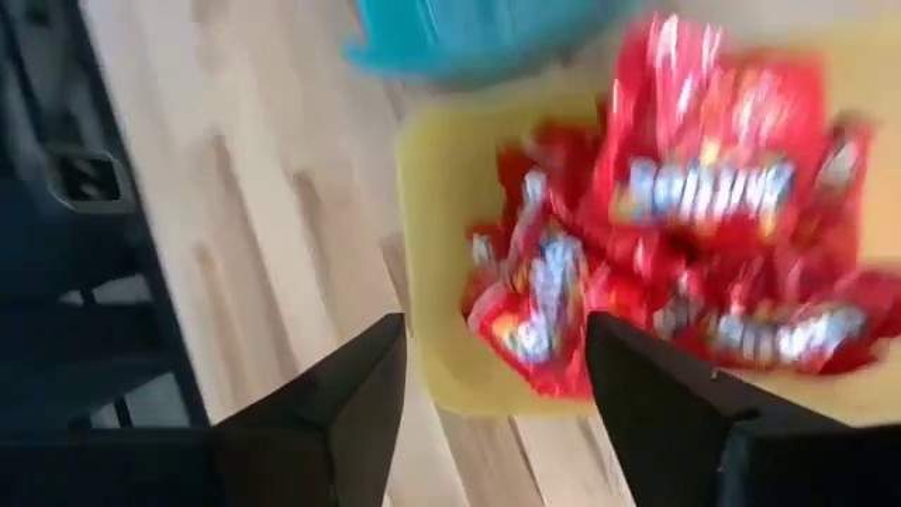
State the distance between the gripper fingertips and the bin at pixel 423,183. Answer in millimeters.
151 mm
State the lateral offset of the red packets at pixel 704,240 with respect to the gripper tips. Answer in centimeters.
7.6 cm to the right
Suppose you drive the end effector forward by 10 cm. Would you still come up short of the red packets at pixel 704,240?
no
